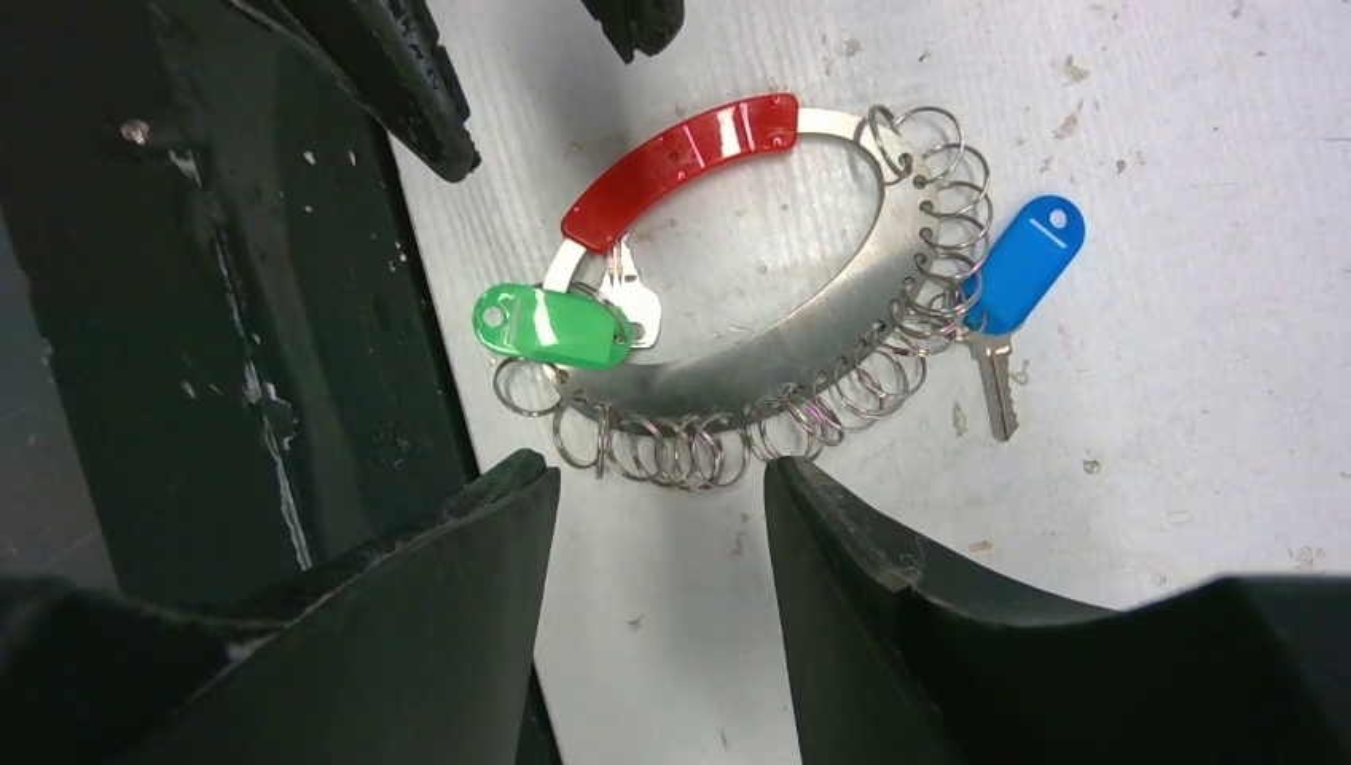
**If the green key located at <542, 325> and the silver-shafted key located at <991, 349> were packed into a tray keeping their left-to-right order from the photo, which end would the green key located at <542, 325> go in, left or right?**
Left.

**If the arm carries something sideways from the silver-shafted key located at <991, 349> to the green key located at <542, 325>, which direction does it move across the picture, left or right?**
Left.

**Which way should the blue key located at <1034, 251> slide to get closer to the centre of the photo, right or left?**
Left.

